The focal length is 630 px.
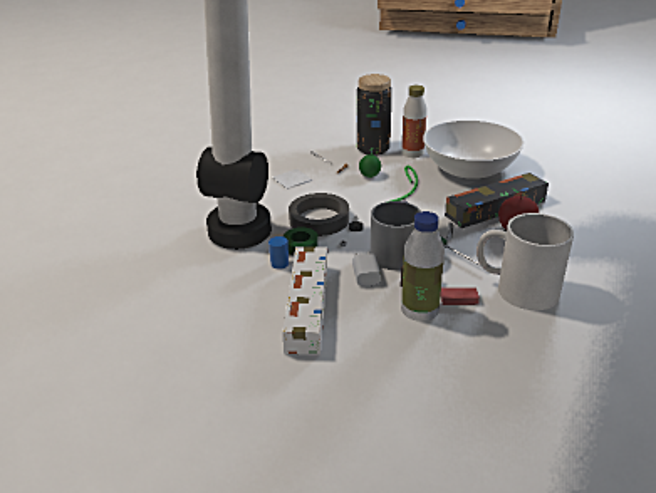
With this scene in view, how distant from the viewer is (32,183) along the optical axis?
1.226m

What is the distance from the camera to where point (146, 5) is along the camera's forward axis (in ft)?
8.146

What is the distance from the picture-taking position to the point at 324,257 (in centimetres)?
92.5

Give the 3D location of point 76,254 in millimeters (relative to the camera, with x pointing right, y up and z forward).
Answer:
(-413, -12, 1014)

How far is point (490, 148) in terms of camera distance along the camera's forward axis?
1.253m

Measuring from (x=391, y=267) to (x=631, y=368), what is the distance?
339 millimetres

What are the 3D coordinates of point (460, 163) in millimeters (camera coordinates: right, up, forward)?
(233, 148, 1132)

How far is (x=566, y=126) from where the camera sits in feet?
4.521

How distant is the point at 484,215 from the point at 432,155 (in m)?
0.175

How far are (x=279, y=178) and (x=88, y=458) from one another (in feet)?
2.175

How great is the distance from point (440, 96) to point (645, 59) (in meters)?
0.609

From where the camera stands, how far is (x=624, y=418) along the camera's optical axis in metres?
0.720

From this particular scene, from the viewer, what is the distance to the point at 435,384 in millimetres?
765

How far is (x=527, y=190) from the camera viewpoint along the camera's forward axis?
1079 millimetres

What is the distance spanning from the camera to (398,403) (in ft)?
2.434

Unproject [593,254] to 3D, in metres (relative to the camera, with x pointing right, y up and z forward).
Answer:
(0.400, -0.011, 0.983)
